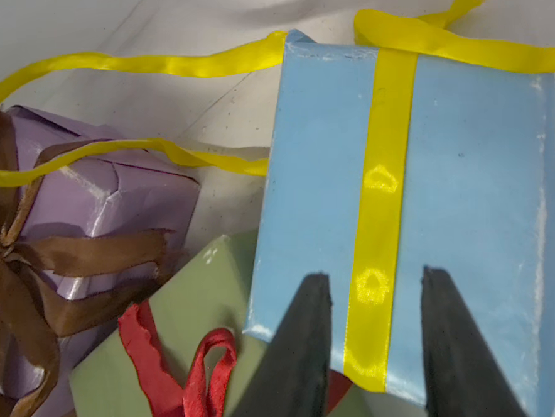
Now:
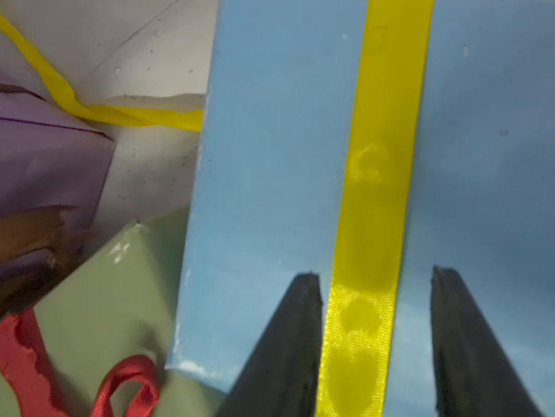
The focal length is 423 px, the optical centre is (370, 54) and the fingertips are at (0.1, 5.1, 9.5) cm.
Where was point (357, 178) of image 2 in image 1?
[370, 187]
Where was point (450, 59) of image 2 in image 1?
[427, 111]
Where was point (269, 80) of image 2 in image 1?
[311, 128]
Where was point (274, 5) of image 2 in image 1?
[316, 78]
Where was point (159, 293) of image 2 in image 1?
[237, 284]
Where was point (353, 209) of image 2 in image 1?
[367, 209]
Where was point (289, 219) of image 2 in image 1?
[326, 222]
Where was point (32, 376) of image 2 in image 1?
[147, 349]
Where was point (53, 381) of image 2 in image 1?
[161, 352]
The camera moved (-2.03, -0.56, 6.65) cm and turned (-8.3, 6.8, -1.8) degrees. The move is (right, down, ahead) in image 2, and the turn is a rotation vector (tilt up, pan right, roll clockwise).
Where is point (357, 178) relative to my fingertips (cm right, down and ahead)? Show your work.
Same point in image 1: (370, 187)
Lens distortion: small, but non-square pixels can throw off triangulation
Estimated depth ≈ 12.2 cm
Right of the camera ≈ -0.4 cm
Down from the camera ≈ 3.3 cm
From the fingertips = (right, down, depth) - fingertips = (-0.4, 3.3, 12.2) - (0.1, 5.1, 9.5) = (-0.5, -1.8, 2.7) cm
Between the fingers? no
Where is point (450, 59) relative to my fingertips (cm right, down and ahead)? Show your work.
Same point in image 1: (427, 111)
Lens distortion: small
Corrected for the turn = (427, 111) rotated by (8.3, -6.8, 1.8) degrees = (375, 50)
Parallax in x = 375 - 450 = -75 px
Pixels from centre = 375 - 370 = 5 px
Depth = (focal length × move right - pixels from centre × move ahead) / parallax = (423 × (-2.03) - 5 × 6.65) / (-75) = (-858.69 - 33.25) / (-75) = -891.94 / (-75) = 11.9 cm
Right of the camera = (x - centre x) × depth / focal length = (450 - 370) × 11.9 / 423 = 2.3 cm
Down from the camera = (y - centre y) × depth / focal length = (59 - 54) × 11.9 / 423 = 0.1 cm
From the fingertips = (right, down, depth) - fingertips = (2.3, 0.1, 11.9) - (0.1, 5.1, 9.5) = (2.2, -5.0, 2.4) cm
Between the fingers? no
